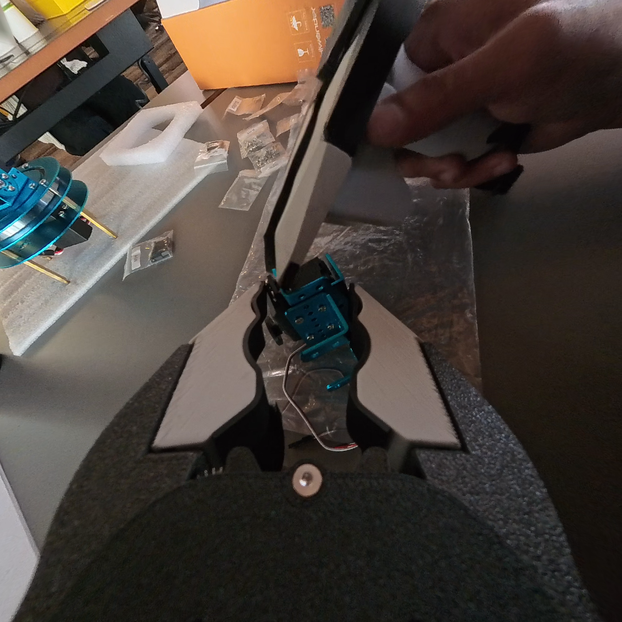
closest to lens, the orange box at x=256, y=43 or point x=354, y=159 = point x=354, y=159
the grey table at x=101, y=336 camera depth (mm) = 243
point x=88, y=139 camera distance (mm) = 1222
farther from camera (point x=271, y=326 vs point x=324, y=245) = point x=324, y=245
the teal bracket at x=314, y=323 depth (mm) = 139
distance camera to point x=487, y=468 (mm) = 57
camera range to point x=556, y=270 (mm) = 158
